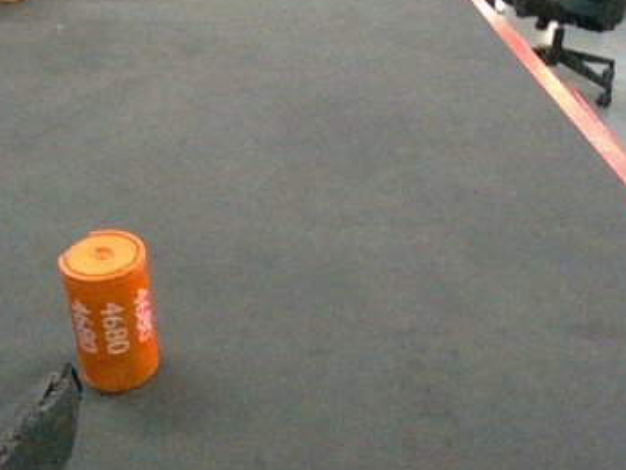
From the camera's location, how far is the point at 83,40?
38.84 inches

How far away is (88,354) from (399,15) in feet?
2.98

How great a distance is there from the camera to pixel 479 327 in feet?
1.55

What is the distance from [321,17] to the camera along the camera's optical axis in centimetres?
113.0

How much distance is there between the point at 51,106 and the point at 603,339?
600mm

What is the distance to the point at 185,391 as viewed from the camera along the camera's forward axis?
408 millimetres

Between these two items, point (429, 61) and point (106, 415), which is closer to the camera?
point (106, 415)

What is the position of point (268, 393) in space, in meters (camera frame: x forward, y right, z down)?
(0.410, -0.026, 0.091)

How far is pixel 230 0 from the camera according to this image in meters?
1.21

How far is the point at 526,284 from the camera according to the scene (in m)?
0.52

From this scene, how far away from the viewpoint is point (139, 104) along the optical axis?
79.0 centimetres

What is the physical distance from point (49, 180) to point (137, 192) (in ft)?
0.28

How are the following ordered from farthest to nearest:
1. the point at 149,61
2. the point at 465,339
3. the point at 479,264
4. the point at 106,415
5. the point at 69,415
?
the point at 149,61 > the point at 479,264 > the point at 465,339 > the point at 106,415 > the point at 69,415

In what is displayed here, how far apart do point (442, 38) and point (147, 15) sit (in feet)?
1.48

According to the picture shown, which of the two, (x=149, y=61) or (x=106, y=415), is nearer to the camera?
(x=106, y=415)

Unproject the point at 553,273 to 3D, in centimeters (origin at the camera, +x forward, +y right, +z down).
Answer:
(53.2, 17.4, 2.8)

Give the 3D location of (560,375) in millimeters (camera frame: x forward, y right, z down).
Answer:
(437, 147, 85)

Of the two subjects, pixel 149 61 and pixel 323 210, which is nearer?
pixel 323 210

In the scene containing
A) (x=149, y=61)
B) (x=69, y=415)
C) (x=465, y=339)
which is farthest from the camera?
(x=149, y=61)

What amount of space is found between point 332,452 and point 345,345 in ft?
0.28

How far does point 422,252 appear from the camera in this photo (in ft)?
1.80

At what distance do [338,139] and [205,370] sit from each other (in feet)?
1.21

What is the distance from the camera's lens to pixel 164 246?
539 mm
